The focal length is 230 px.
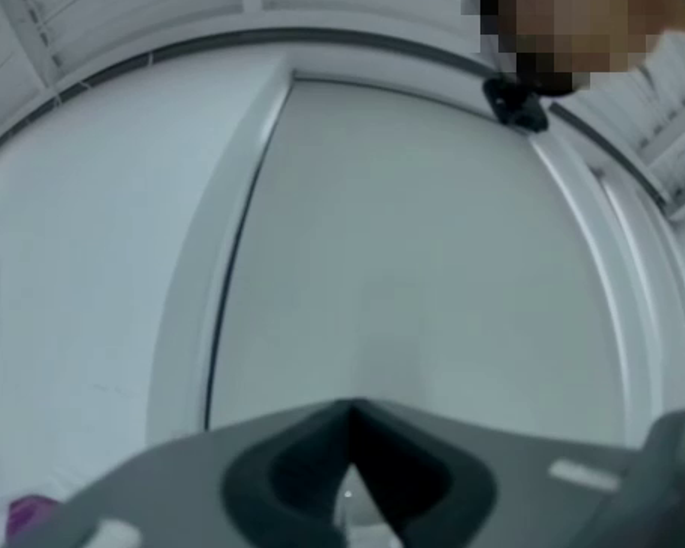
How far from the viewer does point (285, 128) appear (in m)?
0.822

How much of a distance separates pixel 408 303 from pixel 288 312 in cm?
30.3

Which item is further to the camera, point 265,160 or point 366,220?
point 265,160

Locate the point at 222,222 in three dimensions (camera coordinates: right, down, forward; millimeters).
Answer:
(-310, -137, 545)

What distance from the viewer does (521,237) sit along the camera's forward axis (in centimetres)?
73.2

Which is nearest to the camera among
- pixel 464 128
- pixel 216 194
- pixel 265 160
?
pixel 216 194

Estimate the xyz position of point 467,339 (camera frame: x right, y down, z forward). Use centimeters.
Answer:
(33.4, 17.3, 54.3)

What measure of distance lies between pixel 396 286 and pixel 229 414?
505 mm

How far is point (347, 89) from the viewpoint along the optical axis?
3.380 ft

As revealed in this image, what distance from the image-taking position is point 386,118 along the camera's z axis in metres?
0.934

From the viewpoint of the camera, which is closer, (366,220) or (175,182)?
(175,182)

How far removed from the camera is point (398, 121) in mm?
935

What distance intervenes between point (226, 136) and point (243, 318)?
0.496 meters

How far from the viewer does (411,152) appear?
0.837 meters

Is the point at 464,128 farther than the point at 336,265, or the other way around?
the point at 464,128

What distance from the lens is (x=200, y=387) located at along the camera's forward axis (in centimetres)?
42.6

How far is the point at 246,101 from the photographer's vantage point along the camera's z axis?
63.0 centimetres

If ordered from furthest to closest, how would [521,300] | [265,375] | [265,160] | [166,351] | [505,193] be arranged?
[505,193], [265,160], [521,300], [265,375], [166,351]

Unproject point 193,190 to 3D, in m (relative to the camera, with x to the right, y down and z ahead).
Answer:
(-0.339, -0.194, 0.455)

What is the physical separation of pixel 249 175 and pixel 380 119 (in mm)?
648

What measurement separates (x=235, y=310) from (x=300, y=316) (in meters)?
0.159

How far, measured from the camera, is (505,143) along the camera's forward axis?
103.3 centimetres

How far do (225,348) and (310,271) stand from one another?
10.95 inches
